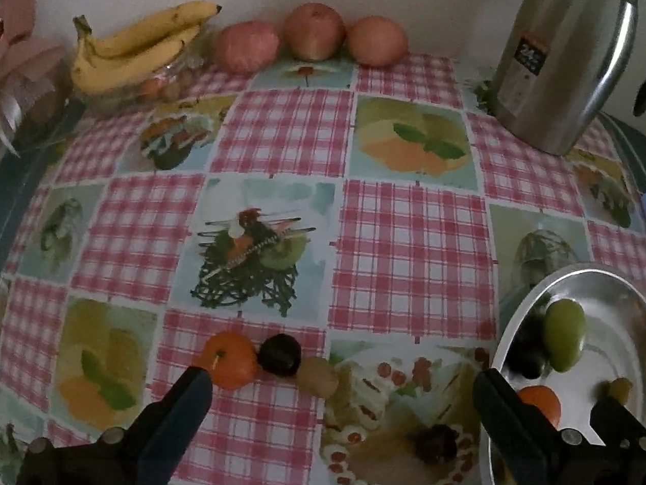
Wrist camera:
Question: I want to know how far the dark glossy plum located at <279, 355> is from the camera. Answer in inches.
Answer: 7.2 inches.

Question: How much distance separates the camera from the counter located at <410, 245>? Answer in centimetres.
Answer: 23.0 centimetres.

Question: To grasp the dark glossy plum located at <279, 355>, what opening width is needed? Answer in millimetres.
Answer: 27 millimetres.

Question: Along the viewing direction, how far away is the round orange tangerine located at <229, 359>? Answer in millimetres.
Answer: 173 millimetres.

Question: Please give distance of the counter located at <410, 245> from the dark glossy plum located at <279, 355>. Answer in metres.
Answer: 0.124 metres.

